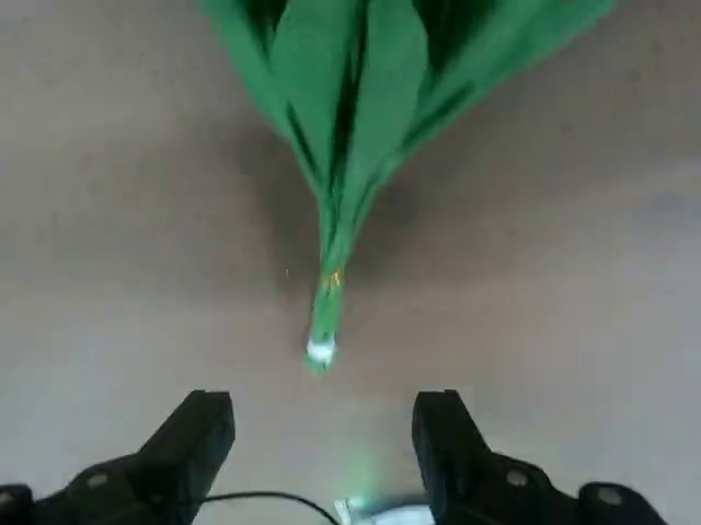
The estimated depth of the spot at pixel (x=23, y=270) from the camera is 25.0 centimeters.
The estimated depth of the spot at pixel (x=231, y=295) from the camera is 26.6 centimeters.
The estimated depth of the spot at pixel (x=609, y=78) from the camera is 18.0 centimeters.
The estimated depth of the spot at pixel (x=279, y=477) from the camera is 45.0 centimeters.
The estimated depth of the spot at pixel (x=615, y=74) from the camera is 17.9 centimeters.
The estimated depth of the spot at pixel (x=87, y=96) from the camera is 18.3 centimeters.
